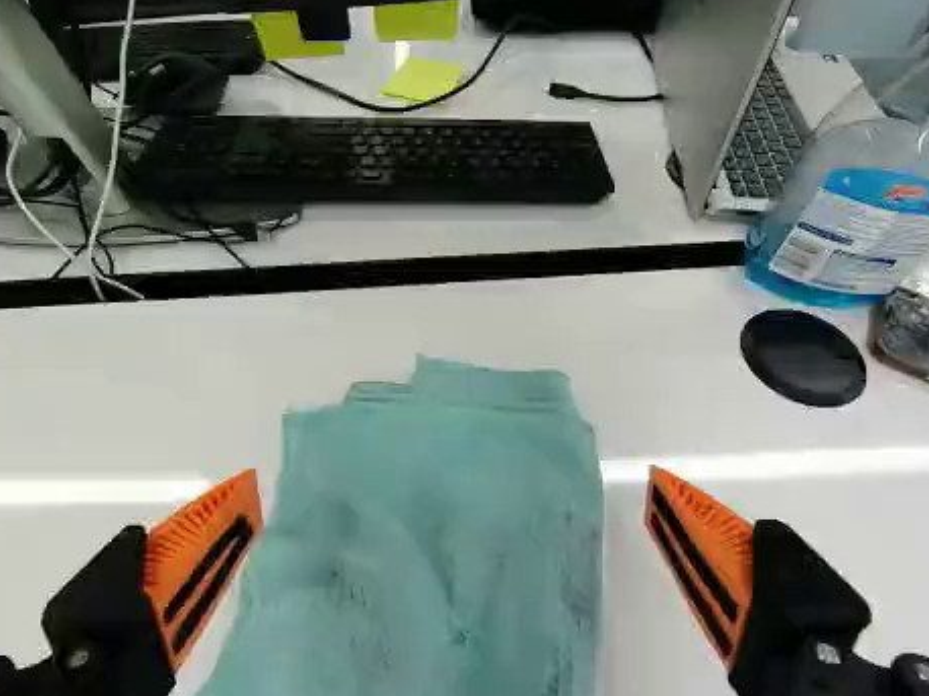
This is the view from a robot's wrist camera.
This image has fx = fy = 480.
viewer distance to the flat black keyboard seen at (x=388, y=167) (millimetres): 445
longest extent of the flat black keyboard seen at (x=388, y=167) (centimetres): 43.3
